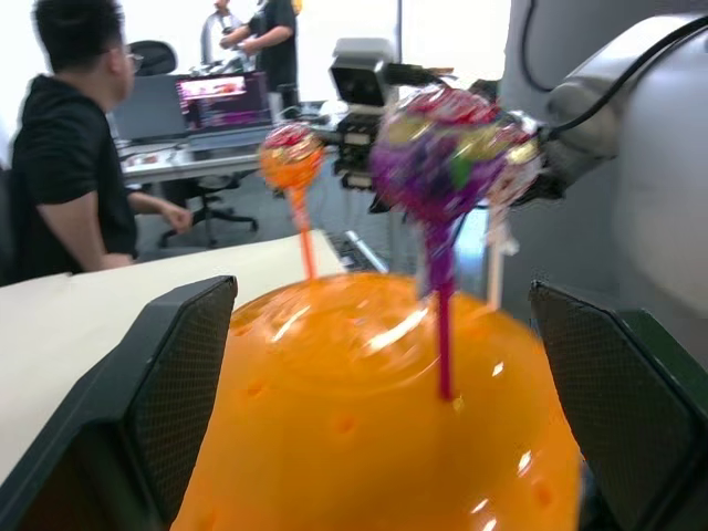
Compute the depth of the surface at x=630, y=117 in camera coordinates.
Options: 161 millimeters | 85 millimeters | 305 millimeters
305 millimeters
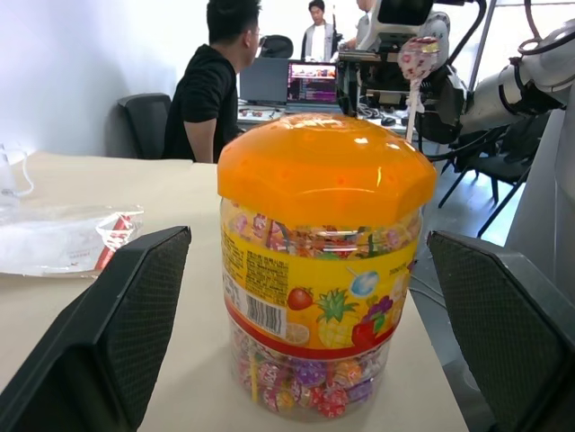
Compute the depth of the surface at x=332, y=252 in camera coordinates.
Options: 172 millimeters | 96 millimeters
172 millimeters
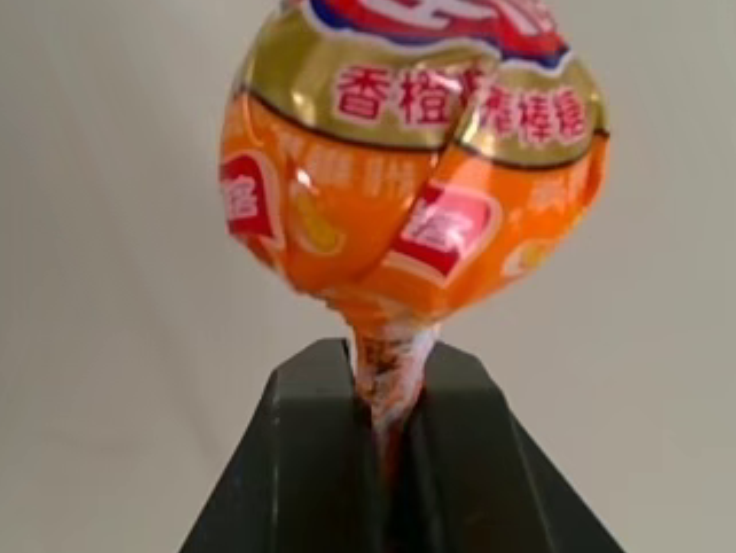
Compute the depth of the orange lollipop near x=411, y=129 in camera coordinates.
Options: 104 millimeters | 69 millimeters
69 millimeters
